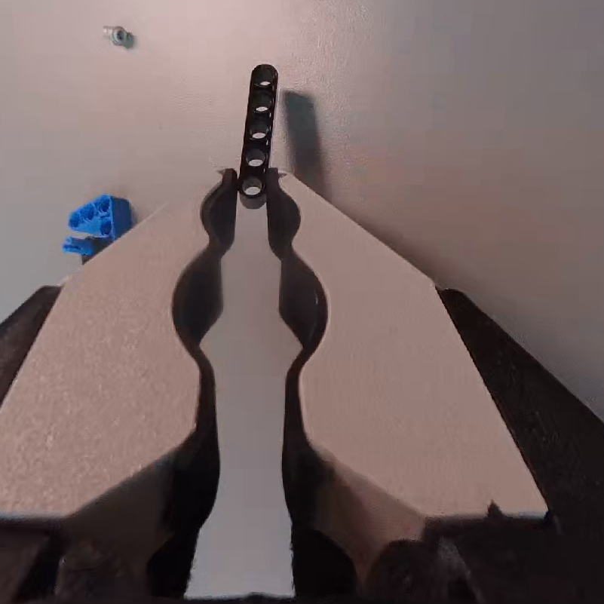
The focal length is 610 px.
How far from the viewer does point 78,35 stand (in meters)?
0.222

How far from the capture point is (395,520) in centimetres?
6.9

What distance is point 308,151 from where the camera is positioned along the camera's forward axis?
0.161m

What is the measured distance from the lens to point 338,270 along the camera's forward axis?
0.330ft

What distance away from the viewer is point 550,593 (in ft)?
0.209

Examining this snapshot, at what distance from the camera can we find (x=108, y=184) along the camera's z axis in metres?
0.208
